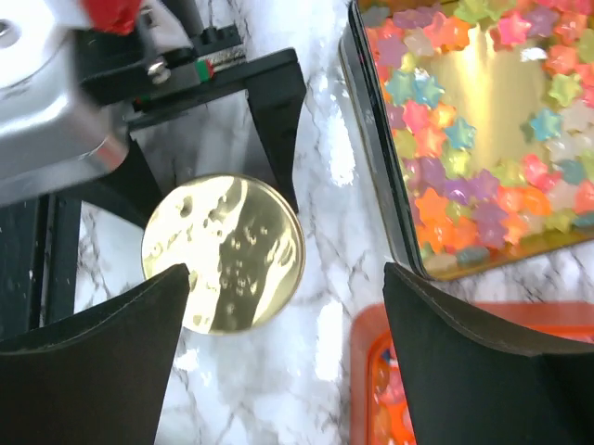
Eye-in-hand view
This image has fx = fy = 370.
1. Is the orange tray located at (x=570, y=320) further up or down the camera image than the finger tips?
In the camera image, the orange tray located at (x=570, y=320) appears further down.
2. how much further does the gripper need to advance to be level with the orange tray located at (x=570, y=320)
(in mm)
Looks like 17 millimeters.
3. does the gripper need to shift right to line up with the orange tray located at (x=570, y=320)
yes
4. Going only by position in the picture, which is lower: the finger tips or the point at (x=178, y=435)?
In the picture, the point at (x=178, y=435) appears lower than the finger tips.
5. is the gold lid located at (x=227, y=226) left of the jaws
yes
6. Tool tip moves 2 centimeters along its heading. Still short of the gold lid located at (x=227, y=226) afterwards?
yes
